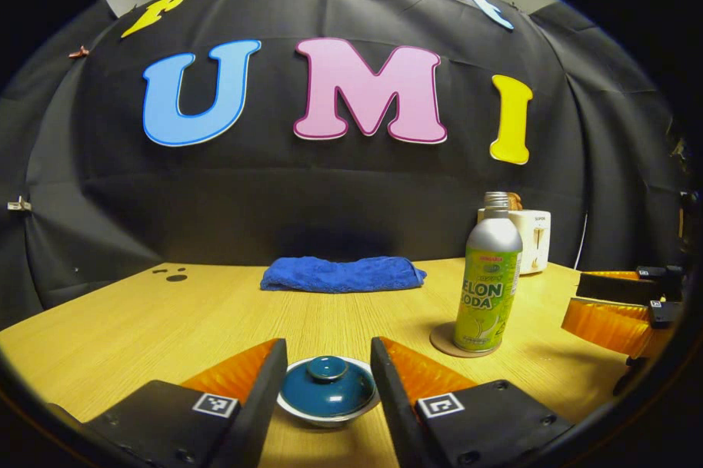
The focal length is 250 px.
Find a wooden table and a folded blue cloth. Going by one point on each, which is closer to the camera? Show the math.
Wooden table: at (146, 331), depth ≈ 24.5 cm
Folded blue cloth: at (341, 275), depth ≈ 47.9 cm
Comparison: 24.5 < 47.9
Answer: wooden table
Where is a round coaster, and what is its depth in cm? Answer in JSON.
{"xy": [441, 341], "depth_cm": 23.6}
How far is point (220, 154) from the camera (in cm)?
50.1
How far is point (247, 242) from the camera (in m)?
0.57
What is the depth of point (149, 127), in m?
0.44
